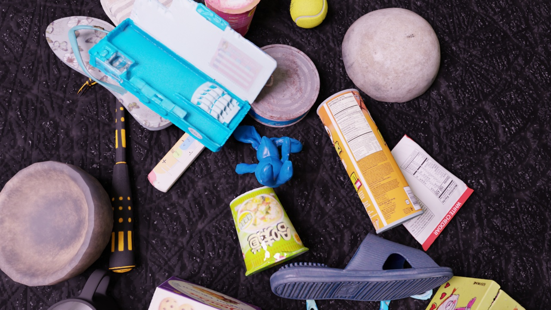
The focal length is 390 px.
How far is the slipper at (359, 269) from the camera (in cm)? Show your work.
Edges: (270, 276), (453, 276)
True size across the line of sight ≈ 26.9 cm
Size in pixels = 453 - 270 = 183 px
Depth = focal length · true size / size in pixels = 390 · 26.9 / 183 = 57.3 cm
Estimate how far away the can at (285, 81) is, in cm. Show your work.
Edges: (282, 44), (282, 127)
True size across the line of sight ≈ 13.8 cm
Size in pixels = 127 - 44 = 83 px
Depth = focal length · true size / size in pixels = 390 · 13.8 / 83 = 64.8 cm
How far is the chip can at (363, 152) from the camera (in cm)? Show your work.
Edges: (334, 93), (400, 225)
True size across the line of sight ≈ 22.7 cm
Size in pixels = √((400 - 334)² + (225 - 93)²) = 148 px
Depth = focal length · true size / size in pixels = 390 · 22.7 / 148 = 59.8 cm
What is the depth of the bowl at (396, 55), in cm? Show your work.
Edges: (342, 55), (440, 55)
True size across the line of sight ≈ 16.8 cm
Size in pixels = 440 - 342 = 98 px
Depth = focal length · true size / size in pixels = 390 · 16.8 / 98 = 66.9 cm
